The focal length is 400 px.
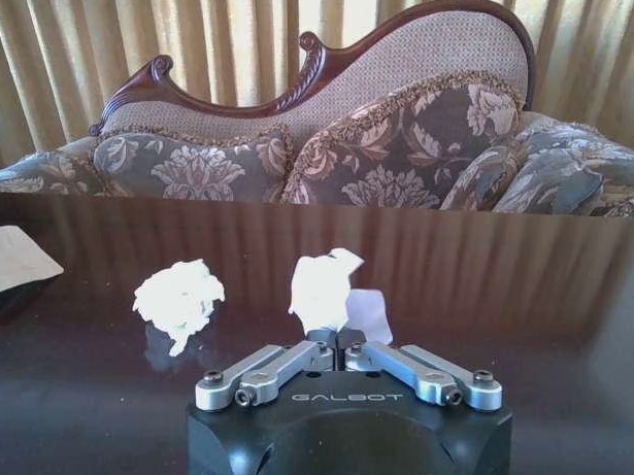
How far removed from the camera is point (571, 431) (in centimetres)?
20.0

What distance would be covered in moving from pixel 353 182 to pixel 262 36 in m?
1.080

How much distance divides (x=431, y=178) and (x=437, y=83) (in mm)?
286

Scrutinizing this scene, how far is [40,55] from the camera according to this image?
6.715 ft

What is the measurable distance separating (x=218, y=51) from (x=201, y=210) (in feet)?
5.986

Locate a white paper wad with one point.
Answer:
[321,287]

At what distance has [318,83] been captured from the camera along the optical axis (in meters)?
1.509

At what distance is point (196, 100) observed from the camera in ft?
5.157

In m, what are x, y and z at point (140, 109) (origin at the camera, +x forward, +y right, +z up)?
(1.534, -0.674, 0.489)

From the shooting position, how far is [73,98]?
2145 mm

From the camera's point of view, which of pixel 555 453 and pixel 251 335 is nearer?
pixel 555 453

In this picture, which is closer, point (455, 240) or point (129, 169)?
point (455, 240)

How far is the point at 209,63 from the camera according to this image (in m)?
2.008

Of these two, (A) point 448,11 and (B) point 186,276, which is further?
(A) point 448,11

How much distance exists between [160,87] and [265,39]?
643mm

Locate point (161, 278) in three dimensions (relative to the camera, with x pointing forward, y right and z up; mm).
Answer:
(258, -100, -27)

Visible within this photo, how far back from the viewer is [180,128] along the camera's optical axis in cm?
150.6

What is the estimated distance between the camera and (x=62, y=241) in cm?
37.2
